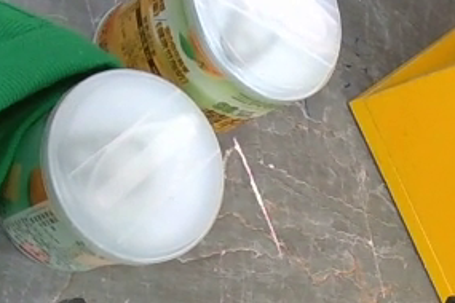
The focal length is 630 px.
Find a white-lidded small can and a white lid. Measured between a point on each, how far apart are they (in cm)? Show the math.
White-lidded small can: pixel (237, 21), depth ≈ 23.0 cm
White lid: pixel (133, 168), depth ≈ 21.1 cm
Offset in the image plane ≈ 6.6 cm
Depth offset = 23.0 - 21.1 = 1.9 cm
Straight-line distance = sqrt(offset in the image plane^2 + depth offset^2) = sqrt(6.6^2 + 1.9^2) = 6.9 cm
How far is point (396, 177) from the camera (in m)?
0.400
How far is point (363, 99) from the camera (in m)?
0.384
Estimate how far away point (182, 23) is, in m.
0.228
